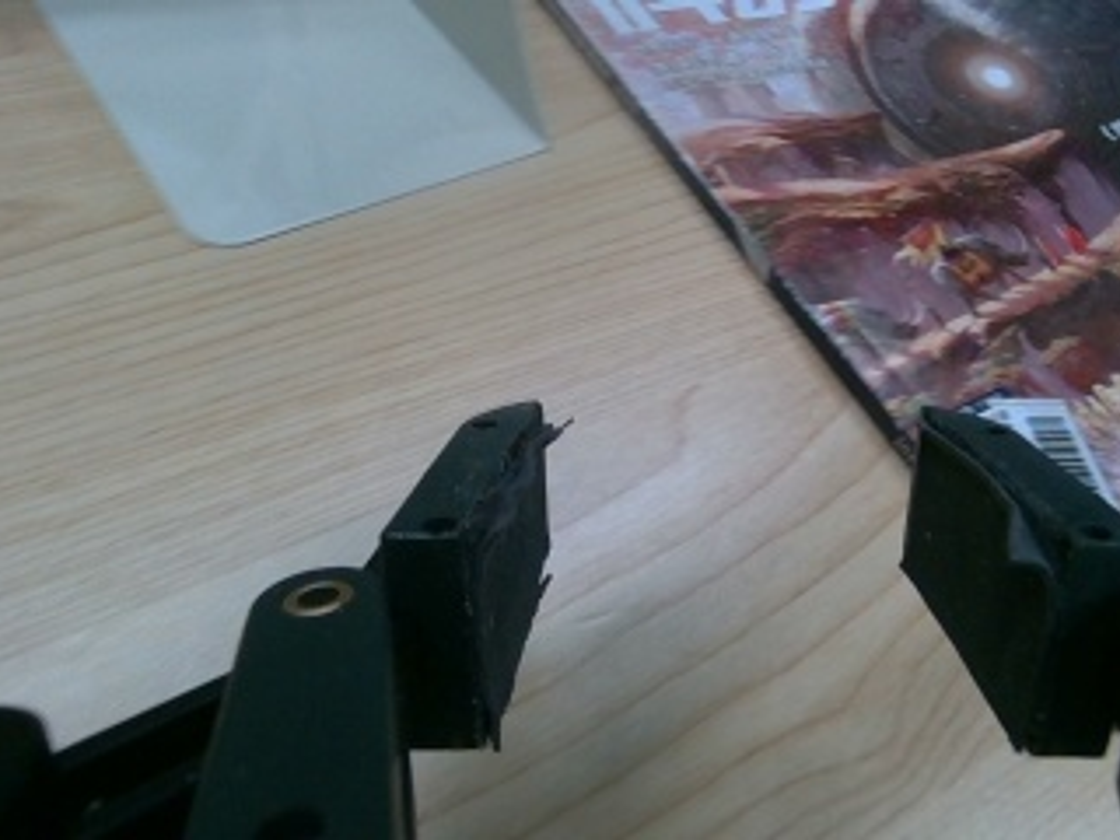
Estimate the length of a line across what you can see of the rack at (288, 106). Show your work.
Physical span ≈ 9.5 cm
Edge pixels: (113, 122), (537, 122)
Apparent span = 537 - 113 = 424 px
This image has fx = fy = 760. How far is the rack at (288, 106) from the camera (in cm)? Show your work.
Distance from the camera = focal length · physical span / apparent span = 760 · 9.5 / 424 = 17.0 cm
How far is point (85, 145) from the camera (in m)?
0.16
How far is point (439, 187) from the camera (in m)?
0.18
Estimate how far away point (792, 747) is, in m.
0.12
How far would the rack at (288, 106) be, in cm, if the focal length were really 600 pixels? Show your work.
Distance from the camera = focal length · physical span / apparent span = 600 · 9.5 / 424 = 13.4 cm
